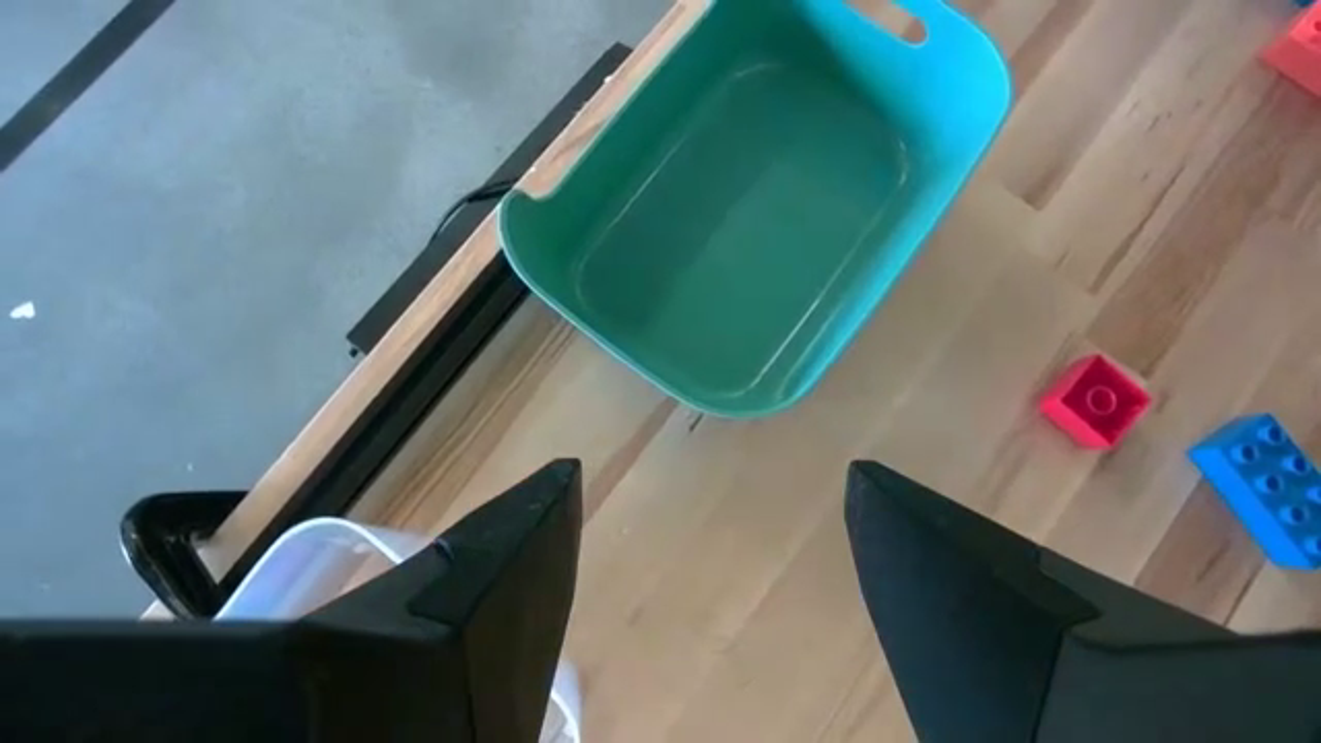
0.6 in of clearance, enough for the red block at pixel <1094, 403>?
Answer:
Nope
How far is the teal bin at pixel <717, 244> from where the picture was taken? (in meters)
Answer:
0.339 m
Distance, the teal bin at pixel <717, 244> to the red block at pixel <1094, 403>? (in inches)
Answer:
7.7 in
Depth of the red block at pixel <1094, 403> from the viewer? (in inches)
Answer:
12.4 in
